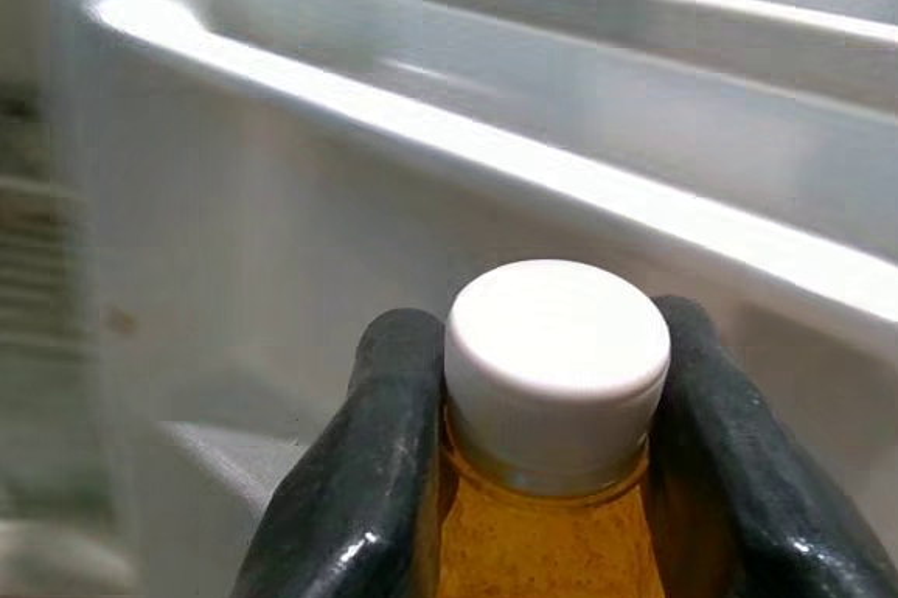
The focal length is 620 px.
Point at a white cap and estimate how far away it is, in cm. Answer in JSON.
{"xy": [556, 348], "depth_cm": 7.4}
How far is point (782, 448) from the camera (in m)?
0.064
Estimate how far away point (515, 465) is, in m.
0.076
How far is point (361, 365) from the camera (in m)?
0.081
